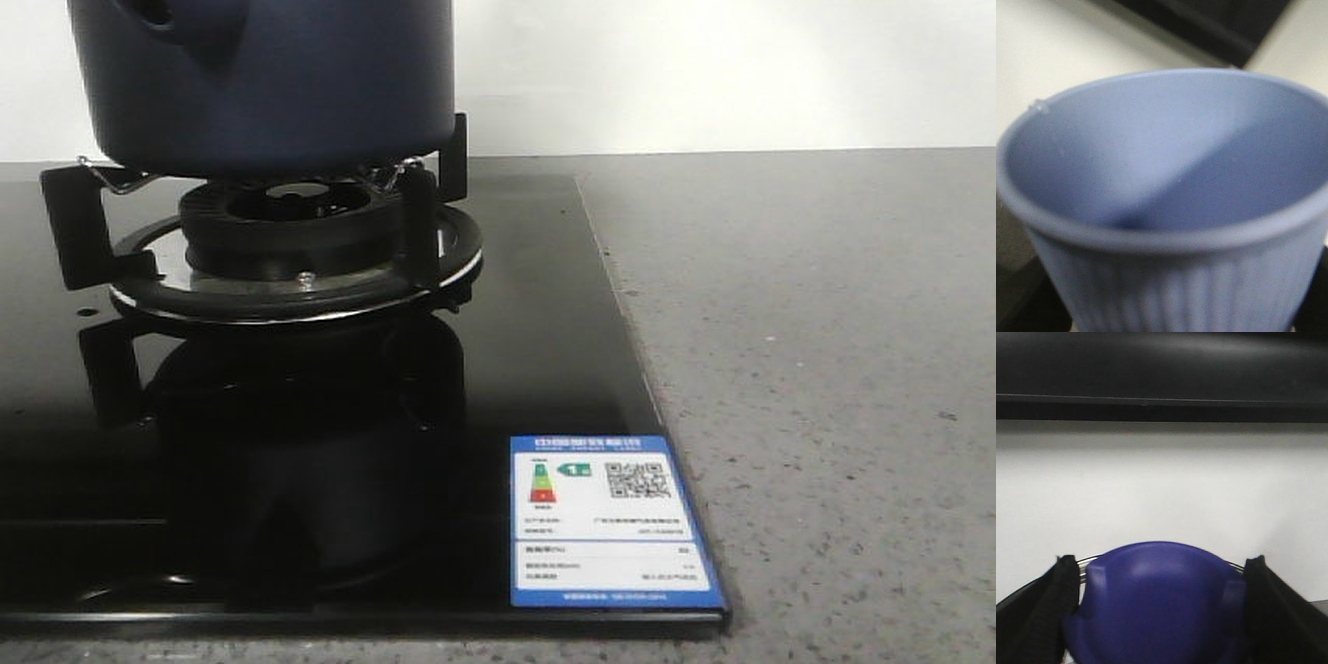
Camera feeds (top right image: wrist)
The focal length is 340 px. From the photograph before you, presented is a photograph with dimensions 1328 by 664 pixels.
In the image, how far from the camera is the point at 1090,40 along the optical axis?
1.173 ft

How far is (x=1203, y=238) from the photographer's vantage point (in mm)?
52

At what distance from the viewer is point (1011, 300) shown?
0.247 feet

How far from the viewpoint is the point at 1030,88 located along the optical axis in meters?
0.398

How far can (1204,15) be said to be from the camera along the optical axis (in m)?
0.265

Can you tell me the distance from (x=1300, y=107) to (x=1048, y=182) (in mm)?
74

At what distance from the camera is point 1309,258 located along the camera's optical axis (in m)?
0.070

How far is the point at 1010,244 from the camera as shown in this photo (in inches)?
16.71

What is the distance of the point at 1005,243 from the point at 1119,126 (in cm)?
36.6

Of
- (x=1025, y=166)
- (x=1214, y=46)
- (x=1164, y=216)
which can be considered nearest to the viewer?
(x=1025, y=166)

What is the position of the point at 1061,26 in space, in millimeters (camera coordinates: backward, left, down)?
(-357, 103, -144)

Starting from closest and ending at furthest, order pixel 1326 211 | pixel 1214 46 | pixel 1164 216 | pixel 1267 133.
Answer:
pixel 1326 211, pixel 1267 133, pixel 1164 216, pixel 1214 46

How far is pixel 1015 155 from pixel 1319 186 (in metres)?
0.076

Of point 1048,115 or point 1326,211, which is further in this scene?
point 1048,115

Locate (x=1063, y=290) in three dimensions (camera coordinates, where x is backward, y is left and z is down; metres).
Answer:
(-0.074, 0.021, 0.026)

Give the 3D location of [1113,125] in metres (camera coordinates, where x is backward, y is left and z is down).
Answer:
(-0.116, 0.016, -0.014)

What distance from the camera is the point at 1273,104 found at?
106mm

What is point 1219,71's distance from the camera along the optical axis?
0.376 feet

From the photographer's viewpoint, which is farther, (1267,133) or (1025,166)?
(1267,133)

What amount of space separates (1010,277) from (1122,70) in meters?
0.310

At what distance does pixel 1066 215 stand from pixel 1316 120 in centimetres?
7.6

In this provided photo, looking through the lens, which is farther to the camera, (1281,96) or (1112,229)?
(1112,229)
